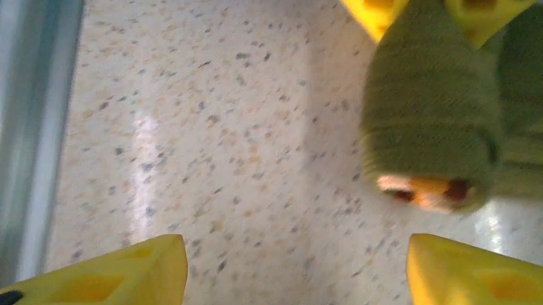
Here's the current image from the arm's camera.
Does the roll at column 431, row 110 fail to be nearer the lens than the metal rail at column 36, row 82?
No
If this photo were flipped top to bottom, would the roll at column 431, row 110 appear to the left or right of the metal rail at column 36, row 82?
Right
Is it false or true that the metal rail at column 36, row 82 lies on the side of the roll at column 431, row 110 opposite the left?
False
